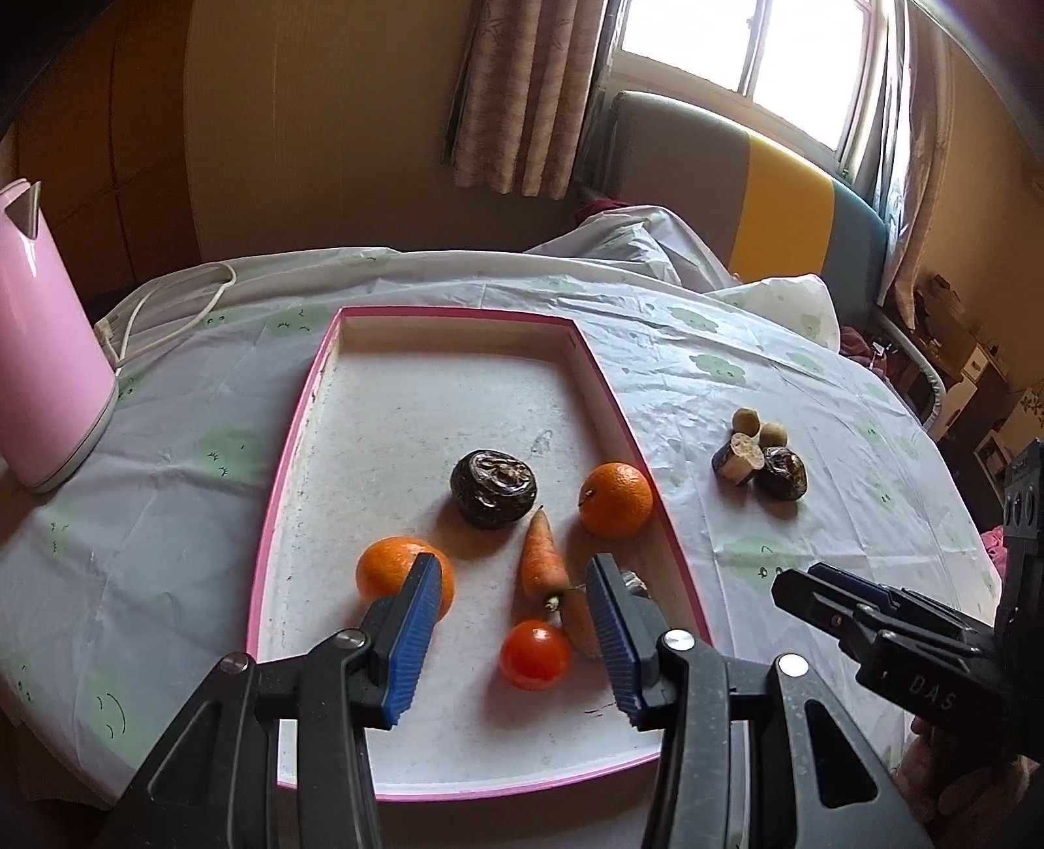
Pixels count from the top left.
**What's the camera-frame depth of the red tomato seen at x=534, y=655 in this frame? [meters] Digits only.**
0.139

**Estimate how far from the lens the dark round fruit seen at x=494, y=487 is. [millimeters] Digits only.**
191

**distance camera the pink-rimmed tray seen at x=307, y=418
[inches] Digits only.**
8.2

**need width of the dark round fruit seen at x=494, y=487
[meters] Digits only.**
0.041

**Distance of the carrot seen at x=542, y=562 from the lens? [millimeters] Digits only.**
174

